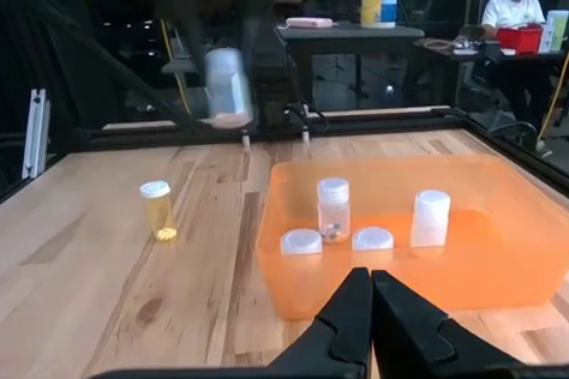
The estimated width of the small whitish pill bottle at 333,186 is 3.1 cm.
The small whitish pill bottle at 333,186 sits 37.4 cm from the camera.
